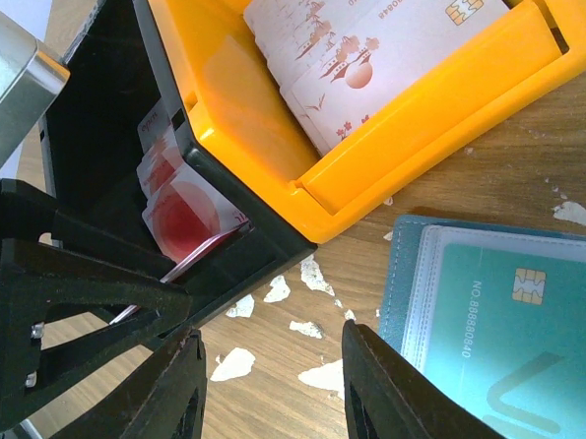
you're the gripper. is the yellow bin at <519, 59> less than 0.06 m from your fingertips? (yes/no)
no
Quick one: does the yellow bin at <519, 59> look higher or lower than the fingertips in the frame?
higher
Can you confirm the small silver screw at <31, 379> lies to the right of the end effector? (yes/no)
no
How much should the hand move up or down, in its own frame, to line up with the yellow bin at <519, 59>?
up: 0.063 m
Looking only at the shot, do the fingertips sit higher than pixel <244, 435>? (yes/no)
yes
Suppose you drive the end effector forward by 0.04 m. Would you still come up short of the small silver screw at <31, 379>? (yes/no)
no
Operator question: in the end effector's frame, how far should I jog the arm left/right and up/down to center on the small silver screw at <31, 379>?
left: 0.085 m, then down: 0.038 m
